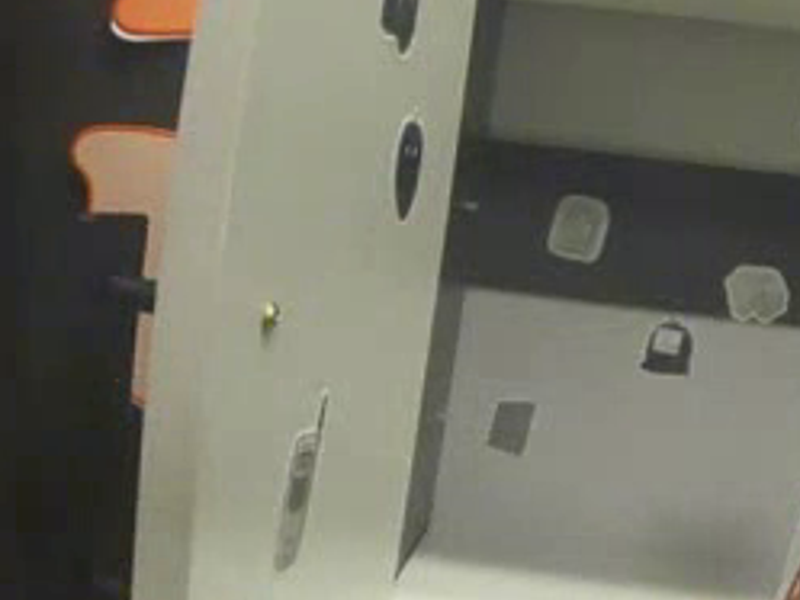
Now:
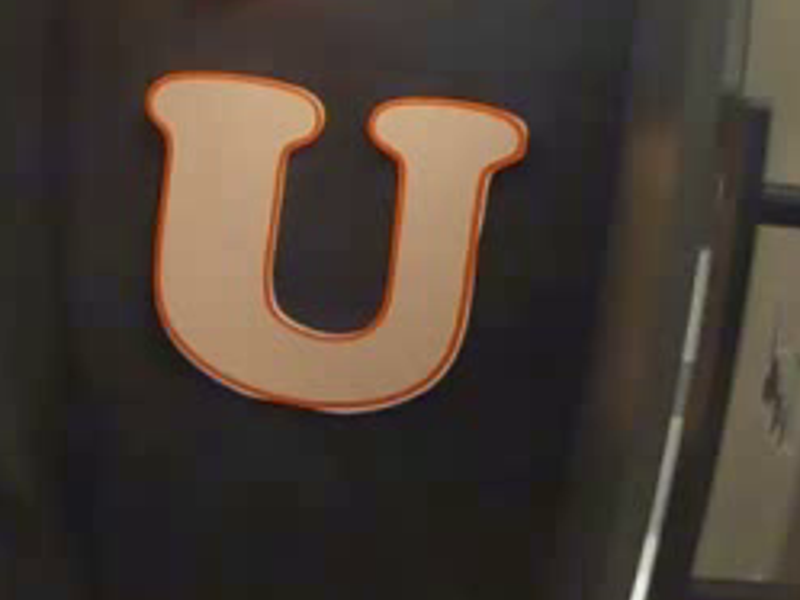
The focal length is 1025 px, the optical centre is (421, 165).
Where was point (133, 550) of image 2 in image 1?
[73, 547]
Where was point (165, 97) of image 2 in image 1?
[85, 148]
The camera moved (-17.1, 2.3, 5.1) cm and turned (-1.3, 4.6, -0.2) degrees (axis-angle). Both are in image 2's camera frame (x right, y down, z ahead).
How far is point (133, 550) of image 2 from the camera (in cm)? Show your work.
Same point in image 1: (73, 547)
Lens distortion: too large to triangulate
Depth ≈ 87.9 cm
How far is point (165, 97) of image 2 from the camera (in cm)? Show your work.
Same point in image 1: (85, 148)
Lens distortion: too large to triangulate
Depth ≈ 86.6 cm
